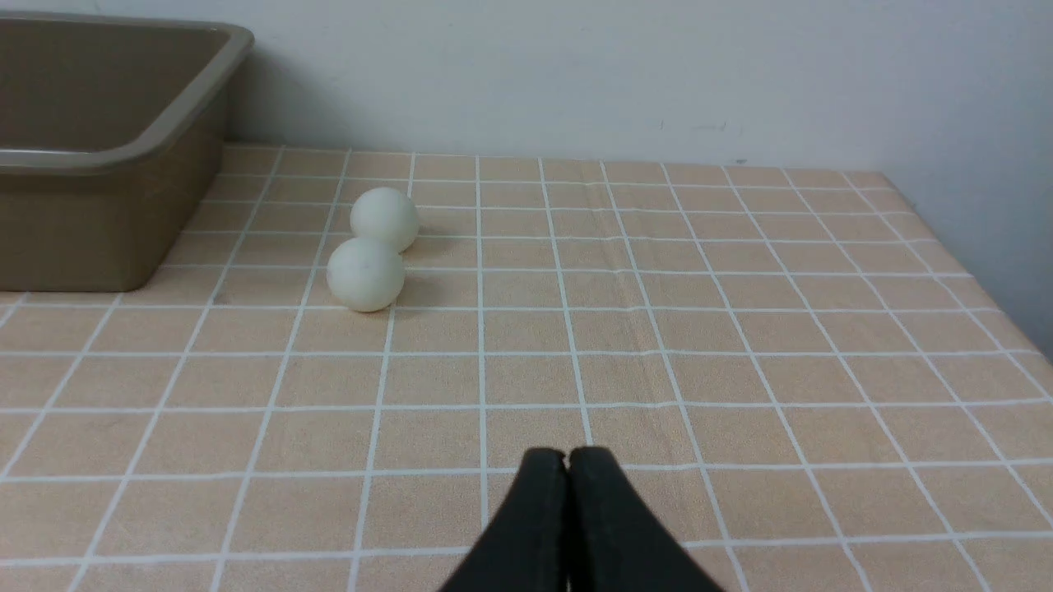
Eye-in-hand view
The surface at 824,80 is 7.1 centimetres above the work surface.
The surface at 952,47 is 10.1 centimetres above the work surface.
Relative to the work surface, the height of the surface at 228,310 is 0.0 centimetres.
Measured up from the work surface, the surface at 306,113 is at 2.3 centimetres.
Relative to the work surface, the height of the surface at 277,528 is 0.0 centimetres.
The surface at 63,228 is 4.7 centimetres above the work surface.
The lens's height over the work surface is 24.5 centimetres.
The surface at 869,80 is 7.3 centimetres above the work surface.
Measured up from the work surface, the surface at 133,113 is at 2.9 centimetres.
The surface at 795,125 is 3.5 centimetres above the work surface.
